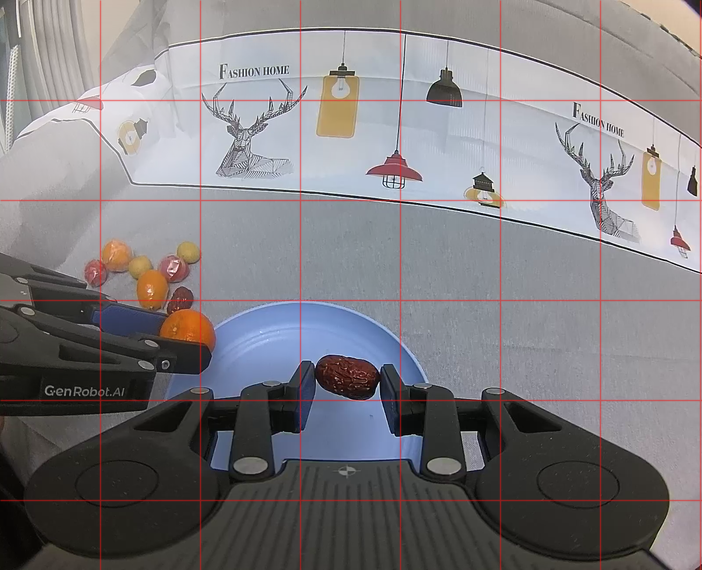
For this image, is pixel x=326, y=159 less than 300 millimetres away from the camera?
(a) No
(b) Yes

a

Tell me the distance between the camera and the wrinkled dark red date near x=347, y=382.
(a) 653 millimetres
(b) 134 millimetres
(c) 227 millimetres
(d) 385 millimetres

b

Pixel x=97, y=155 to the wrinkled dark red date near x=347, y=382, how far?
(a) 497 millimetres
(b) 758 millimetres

a

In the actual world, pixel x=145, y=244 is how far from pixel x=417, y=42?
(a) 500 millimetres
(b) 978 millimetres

a

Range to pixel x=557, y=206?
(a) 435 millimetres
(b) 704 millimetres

a

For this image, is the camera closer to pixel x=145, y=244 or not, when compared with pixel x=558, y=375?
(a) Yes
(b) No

b

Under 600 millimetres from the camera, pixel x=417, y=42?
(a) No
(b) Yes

b

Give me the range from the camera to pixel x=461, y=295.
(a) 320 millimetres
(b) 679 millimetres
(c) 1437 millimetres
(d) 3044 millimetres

a

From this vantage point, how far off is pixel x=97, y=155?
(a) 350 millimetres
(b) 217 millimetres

a

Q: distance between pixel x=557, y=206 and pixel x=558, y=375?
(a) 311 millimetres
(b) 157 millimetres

a

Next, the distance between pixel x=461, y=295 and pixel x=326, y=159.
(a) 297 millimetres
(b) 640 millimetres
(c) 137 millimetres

a

